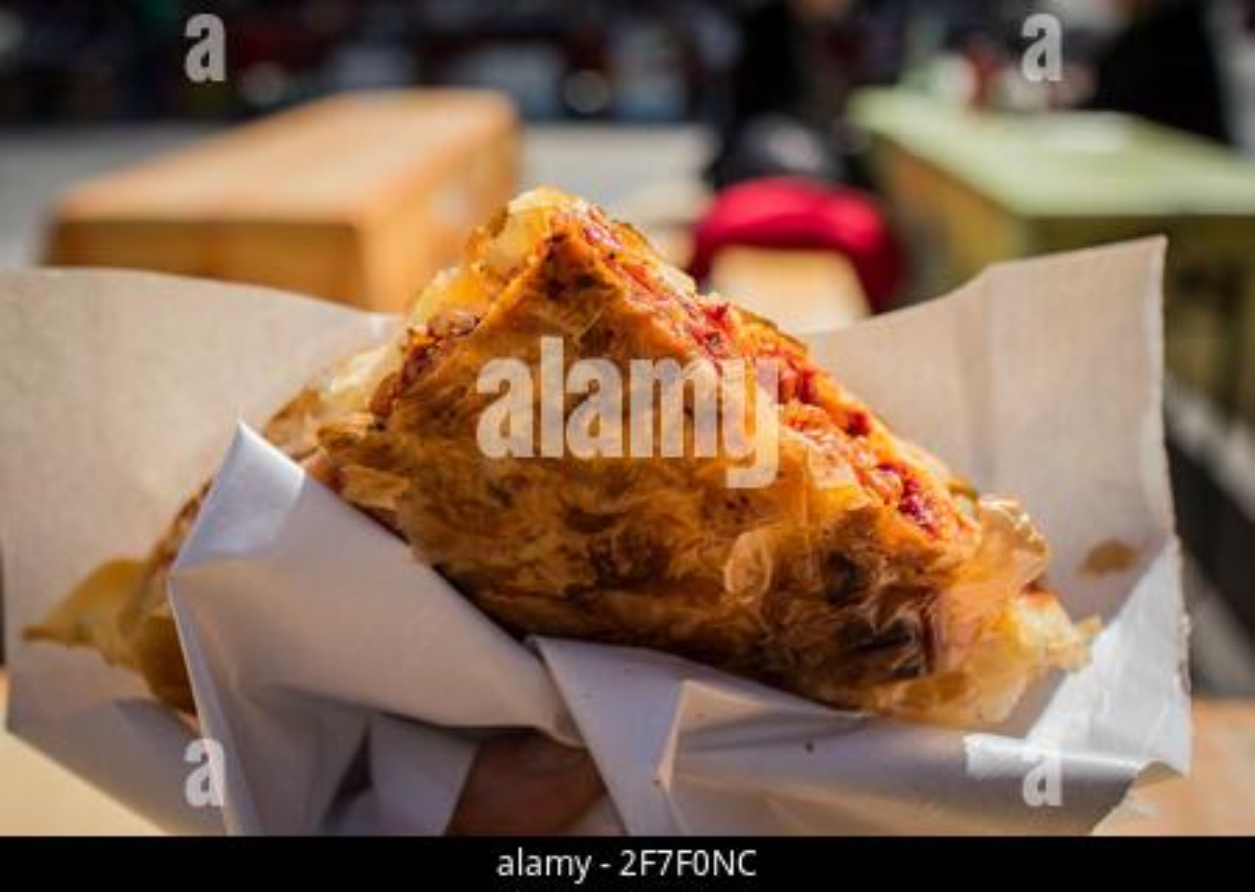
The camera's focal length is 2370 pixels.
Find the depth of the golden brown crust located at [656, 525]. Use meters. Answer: 0.426
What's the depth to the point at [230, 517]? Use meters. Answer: 0.427
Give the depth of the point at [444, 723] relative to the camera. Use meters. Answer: 0.440
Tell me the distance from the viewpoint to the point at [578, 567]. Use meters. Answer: 0.430
